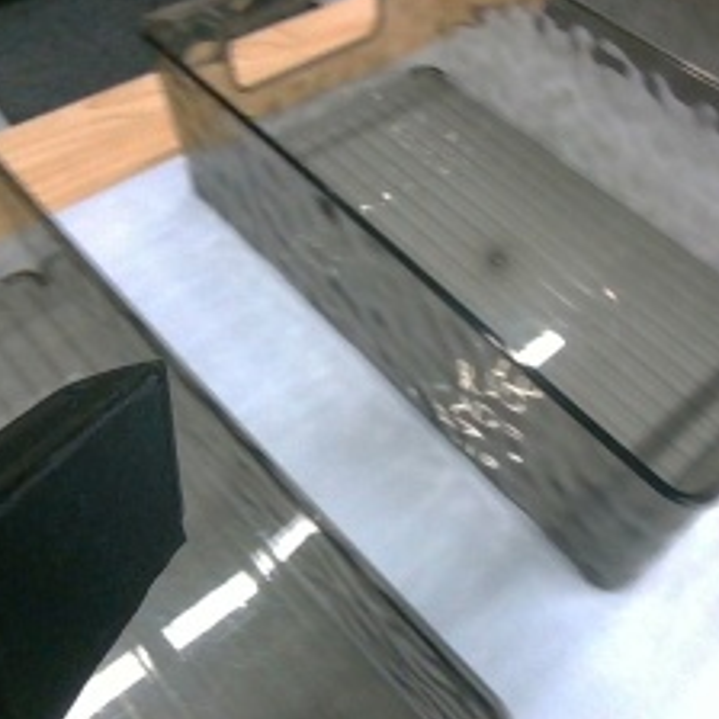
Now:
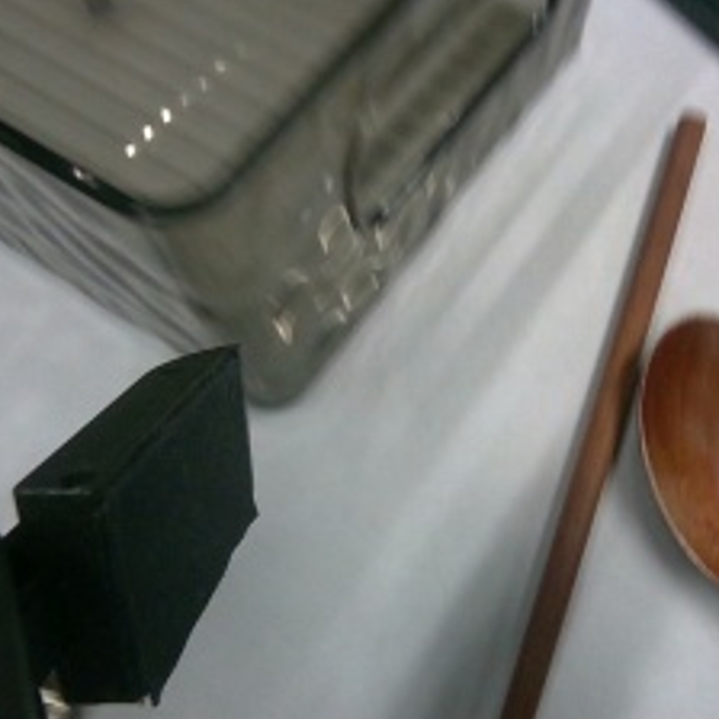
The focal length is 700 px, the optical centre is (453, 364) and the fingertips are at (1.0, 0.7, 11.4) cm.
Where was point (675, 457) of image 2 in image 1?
out of view
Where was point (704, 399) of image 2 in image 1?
out of view
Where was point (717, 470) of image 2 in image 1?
out of view
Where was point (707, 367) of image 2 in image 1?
out of view
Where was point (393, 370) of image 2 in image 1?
[689, 580]
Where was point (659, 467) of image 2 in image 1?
out of view
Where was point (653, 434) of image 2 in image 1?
out of view
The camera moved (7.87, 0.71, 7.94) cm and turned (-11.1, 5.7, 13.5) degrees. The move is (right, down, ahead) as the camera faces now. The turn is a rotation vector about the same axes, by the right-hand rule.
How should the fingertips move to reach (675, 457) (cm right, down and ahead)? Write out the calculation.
In image 1: out of view, so can't triangulate
Depth by eye ≈ 15.0 cm
Right of the camera = (x − centre x) × depth ÷ focal length = (675 − 453) × 15.0 ÷ 700 = 4.8 cm
Down from the camera = (y − centre y) × depth ÷ focal length = (457 − 364) × 15.0 ÷ 700 = 2.0 cm
Offset = (right, down, depth) − fingertips = (4.8, 2.0, 15.0) − (1.0, 0.7, 11.4) = (3.8, 1.3, 3.6) cm
Between the fingers? no
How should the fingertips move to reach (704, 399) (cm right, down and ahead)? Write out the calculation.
In image 1: out of view, so can't triangulate
Depth by eye ≈ 15.1 cm
Right of the camera = (x − centre x) × depth ÷ focal length = (704 − 453) × 15.1 ÷ 700 = 5.4 cm
Down from the camera = (y − centre y) × depth ÷ focal length = (399 − 364) × 15.1 ÷ 700 = 0.8 cm
Offset = (right, down, depth) − fingertips = (5.4, 0.8, 15.1) − (1.0, 0.7, 11.4) = (4.4, 0.1, 3.7) cm
Between the fingers? no
